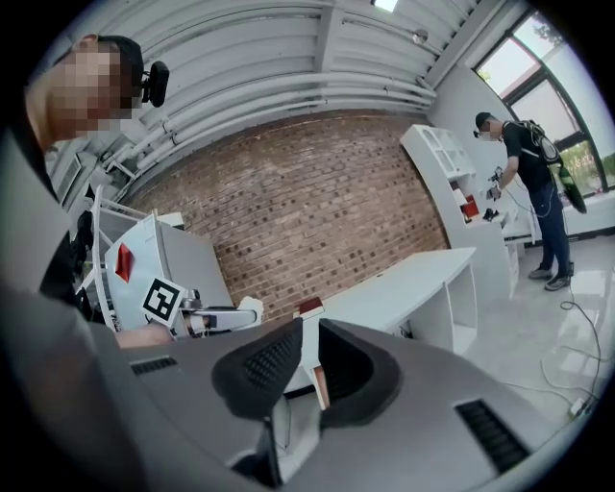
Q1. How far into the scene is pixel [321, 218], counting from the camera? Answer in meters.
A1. 1.142m.

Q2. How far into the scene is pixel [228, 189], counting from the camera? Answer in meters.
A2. 1.090m.

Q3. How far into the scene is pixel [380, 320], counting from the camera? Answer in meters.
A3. 0.532m.

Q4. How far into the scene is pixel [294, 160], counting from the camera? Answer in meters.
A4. 1.175m.

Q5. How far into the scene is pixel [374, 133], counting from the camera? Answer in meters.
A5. 1.325m.

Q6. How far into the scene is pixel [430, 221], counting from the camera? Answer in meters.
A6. 1.275m.

